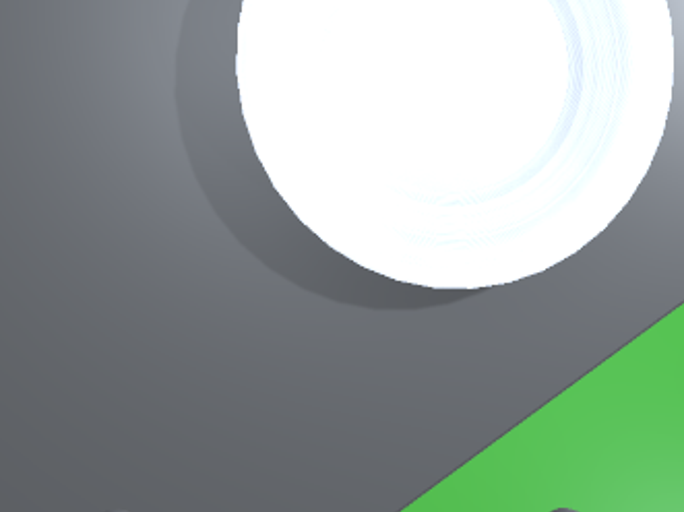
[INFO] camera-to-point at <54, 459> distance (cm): 36.1
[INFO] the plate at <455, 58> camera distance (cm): 36.5
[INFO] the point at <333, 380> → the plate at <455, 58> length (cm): 13.1
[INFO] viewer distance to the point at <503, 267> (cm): 35.8
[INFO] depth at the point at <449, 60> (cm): 36.5
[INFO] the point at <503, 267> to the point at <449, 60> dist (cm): 8.0
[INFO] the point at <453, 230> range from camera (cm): 36.3
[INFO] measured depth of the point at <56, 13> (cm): 35.0
